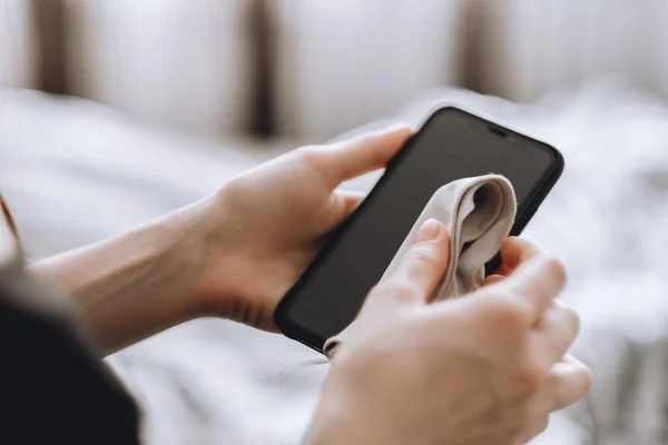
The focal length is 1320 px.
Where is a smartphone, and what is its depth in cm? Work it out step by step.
Position in the image: (403, 207)
Endpoints: (276, 323), (514, 131)
Size in pixels = sqrt((514 - 276)^2 + (323 - 131)^2) = 306 px
Physical size ≈ 16.3 cm
Distance = focal length * physical size / size in pixels = 1320 * 16.3 / 306 = 70.3 cm
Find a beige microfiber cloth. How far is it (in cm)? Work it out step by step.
Position in the image: (468, 235)
Endpoints: (330, 357), (510, 184)
Size in pixels = sqrt((510 - 330)^2 + (357 - 184)^2) = 250 px
Physical size ≈ 11.4 cm
Distance = focal length * physical size / size in pixels = 1320 * 11.4 / 250 = 60.2 cm
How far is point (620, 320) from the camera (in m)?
0.767
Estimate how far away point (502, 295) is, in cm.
54.7
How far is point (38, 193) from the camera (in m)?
0.885
